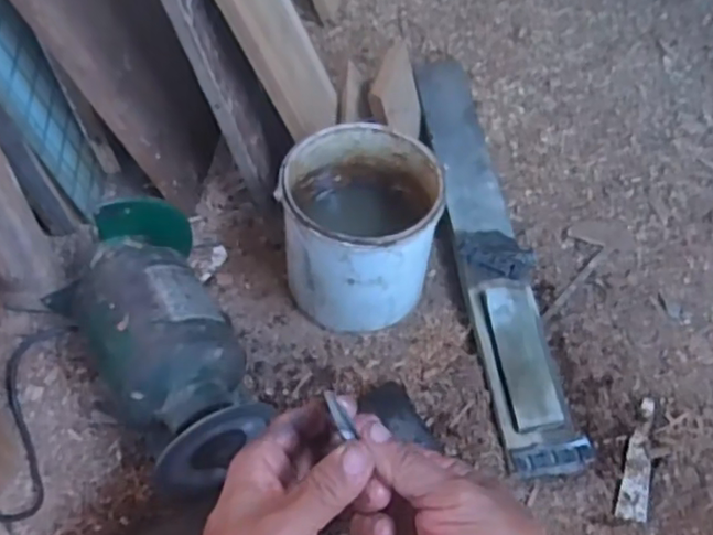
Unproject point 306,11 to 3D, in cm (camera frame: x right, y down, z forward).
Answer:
(-8.3, -43.0, 119.8)

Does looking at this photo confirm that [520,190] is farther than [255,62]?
Yes

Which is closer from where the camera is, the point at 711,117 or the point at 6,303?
the point at 6,303

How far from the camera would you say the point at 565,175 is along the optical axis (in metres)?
1.032

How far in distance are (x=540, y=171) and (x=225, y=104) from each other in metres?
0.474

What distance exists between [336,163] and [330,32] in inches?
18.34

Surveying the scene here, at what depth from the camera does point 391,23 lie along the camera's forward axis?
1197 mm

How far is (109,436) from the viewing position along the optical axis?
77.2cm

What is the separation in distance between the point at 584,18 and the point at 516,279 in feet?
2.044

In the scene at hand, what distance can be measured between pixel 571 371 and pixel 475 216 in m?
0.234

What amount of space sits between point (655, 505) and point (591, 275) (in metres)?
0.299

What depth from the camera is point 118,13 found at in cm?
85.8

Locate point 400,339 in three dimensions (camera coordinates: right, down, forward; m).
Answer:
(0.053, 0.087, 0.859)

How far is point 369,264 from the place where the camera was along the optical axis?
860 mm

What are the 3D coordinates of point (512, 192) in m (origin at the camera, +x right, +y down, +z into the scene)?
(0.221, -0.106, 1.005)

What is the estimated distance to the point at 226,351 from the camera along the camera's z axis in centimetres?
66.0

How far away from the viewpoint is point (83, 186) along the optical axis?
3.148ft

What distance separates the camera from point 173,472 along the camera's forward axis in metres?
0.618

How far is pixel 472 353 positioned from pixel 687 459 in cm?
25.1

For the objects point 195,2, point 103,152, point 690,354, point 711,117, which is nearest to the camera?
point 195,2

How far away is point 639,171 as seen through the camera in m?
1.041

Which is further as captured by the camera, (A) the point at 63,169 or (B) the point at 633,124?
(B) the point at 633,124

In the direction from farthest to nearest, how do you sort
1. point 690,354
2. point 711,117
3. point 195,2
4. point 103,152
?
point 711,117, point 103,152, point 690,354, point 195,2
